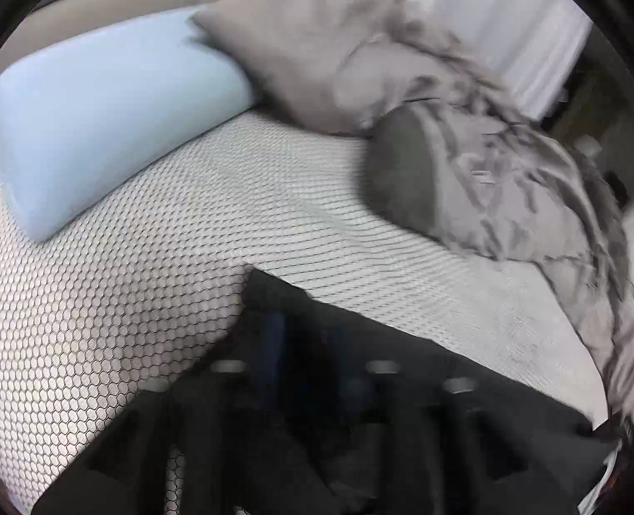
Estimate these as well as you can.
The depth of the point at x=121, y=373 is 16.7 centimeters.
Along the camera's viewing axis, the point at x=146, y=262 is 23.3 centimeters out.
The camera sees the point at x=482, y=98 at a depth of 40.9 centimeters.
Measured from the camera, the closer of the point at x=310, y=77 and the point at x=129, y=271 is the point at x=129, y=271.
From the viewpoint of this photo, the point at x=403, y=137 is 39.6 centimeters away.
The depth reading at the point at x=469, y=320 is 31.9 centimeters.
